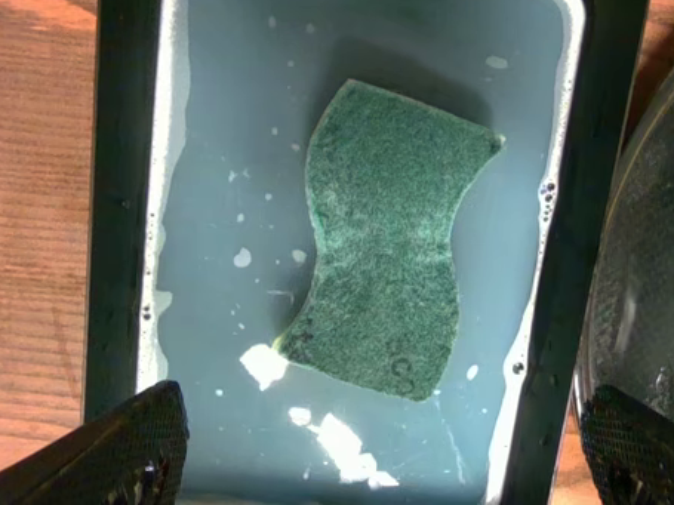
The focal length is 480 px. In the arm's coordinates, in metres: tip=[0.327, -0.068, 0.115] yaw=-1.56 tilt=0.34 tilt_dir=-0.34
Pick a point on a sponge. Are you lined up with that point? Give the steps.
Sponge: pixel (390, 239)
Where the gripper would land: (353, 290)
Gap right in the image ~ 0.015 m
Gap up in the image ~ 0.021 m
Image right, in the arm's axes = (cos(yaw), sin(yaw)) = (cos(-1.56), sin(-1.56)) = (0.011, -1.000)
Image up, in the arm's axes = (-sin(yaw), cos(yaw)) = (1.000, 0.011)
Move = gap right * image right + gap up * image up = 0.015 * (0.011, -1.000) + 0.021 * (1.000, 0.011) = (0.021, -0.015) m
New position = tip + move = (0.327, -0.068) + (0.021, -0.015) = (0.348, -0.083) m
Length of the move = sqrt(0.021**2 + (-0.015)**2) = 0.026 m
Lined up (within 0.02 m)? 0.026 >= 0.02, so no
